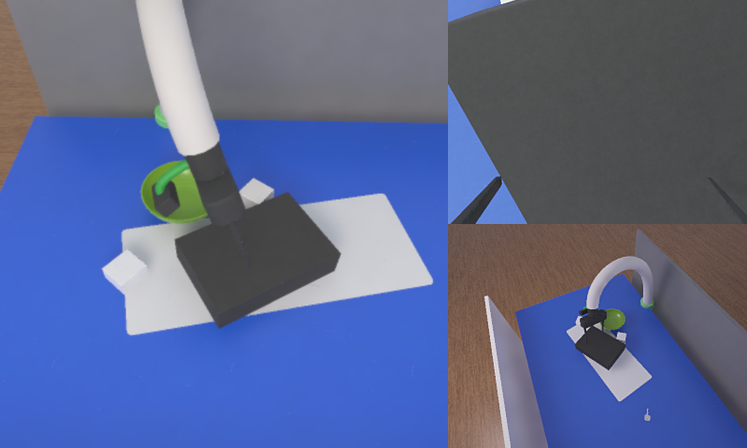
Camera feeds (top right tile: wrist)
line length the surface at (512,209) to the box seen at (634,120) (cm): 22
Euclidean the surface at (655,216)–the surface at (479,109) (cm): 12
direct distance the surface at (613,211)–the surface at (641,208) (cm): 2
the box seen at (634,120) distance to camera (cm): 15
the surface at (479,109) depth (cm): 17
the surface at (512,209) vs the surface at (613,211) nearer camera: surface at (613,211)
